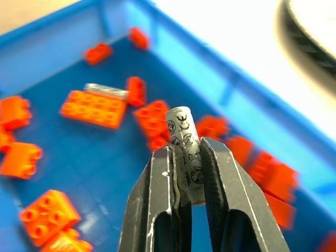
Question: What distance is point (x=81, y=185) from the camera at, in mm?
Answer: ~190 millimeters

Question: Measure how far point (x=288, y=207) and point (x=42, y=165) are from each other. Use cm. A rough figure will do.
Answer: ~22 centimeters

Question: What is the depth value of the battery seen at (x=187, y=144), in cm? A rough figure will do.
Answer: ~10 centimeters

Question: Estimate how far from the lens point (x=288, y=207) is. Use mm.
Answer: ~170 millimeters

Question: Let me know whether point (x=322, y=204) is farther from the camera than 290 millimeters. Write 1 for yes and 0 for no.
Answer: 0

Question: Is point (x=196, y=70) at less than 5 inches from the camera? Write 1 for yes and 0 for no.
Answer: 0

